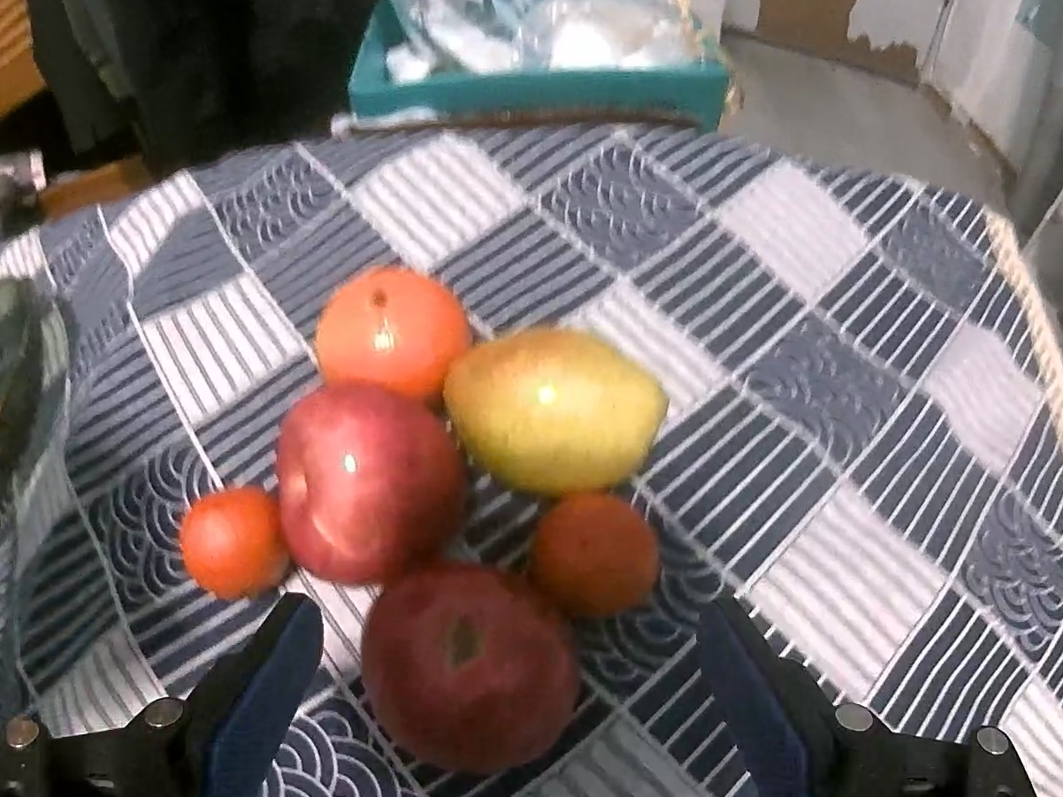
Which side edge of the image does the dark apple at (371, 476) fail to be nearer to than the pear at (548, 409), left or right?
right

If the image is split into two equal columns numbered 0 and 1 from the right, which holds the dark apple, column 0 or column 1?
column 1

